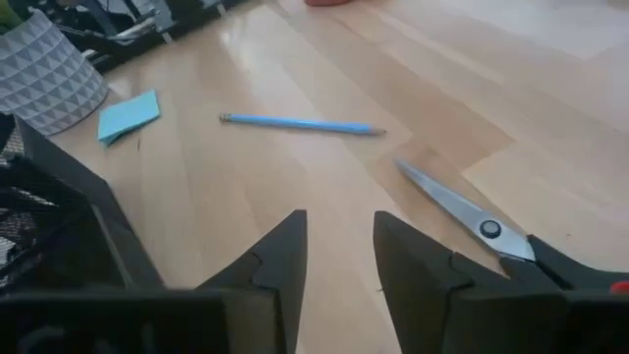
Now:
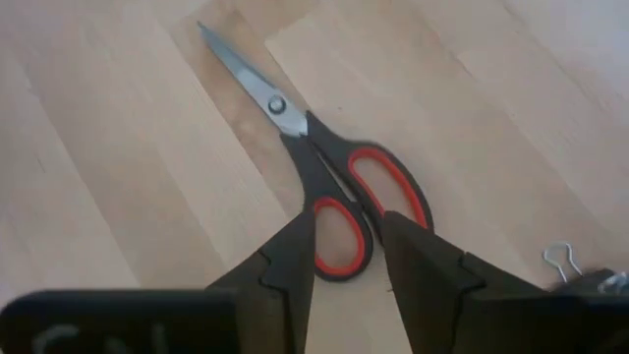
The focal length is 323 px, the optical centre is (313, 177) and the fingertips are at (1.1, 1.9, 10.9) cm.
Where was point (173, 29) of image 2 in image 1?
[368, 164]
